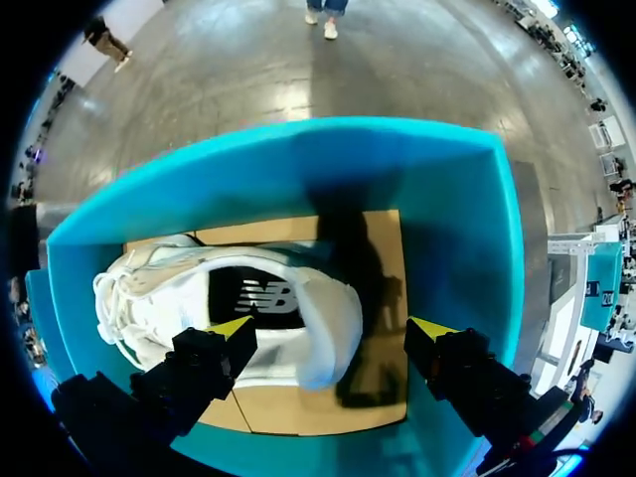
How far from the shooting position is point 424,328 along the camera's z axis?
89 millimetres

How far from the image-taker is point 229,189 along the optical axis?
0.309ft

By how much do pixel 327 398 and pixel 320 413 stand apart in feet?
0.094

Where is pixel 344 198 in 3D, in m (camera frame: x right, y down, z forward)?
(0.009, -0.032, 0.144)

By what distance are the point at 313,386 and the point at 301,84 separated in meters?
1.359

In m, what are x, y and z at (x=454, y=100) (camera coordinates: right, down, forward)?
(0.876, -1.025, 1.036)

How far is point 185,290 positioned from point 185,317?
1.6 cm

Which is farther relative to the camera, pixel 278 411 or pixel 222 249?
pixel 278 411

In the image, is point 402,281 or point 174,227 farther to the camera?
point 402,281

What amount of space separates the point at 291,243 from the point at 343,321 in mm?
119

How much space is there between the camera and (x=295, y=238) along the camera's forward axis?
0.627 feet

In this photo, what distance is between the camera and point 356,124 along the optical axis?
0.061 meters

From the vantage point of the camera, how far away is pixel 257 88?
0.953 metres

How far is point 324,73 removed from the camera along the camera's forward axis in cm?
97.6

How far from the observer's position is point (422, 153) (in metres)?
0.078

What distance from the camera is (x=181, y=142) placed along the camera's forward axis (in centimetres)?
92.8

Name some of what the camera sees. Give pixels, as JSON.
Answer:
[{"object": "white sneaker", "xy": [309, 343]}]

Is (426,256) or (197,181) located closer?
(197,181)
